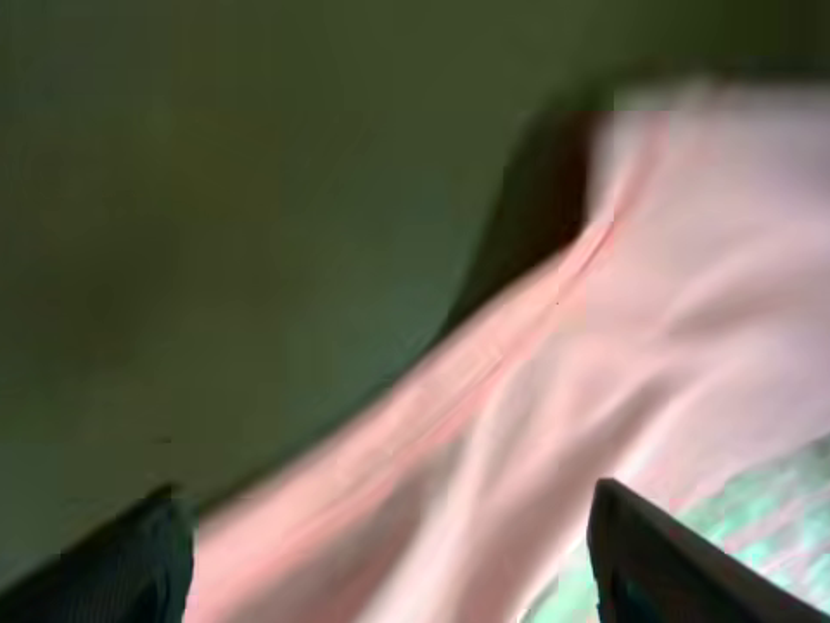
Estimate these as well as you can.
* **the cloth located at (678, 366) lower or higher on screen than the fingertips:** Higher.
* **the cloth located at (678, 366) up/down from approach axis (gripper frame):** 4 centimetres down.
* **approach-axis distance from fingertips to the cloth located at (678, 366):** 11 centimetres.
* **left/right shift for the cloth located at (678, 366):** 10 centimetres to the right.
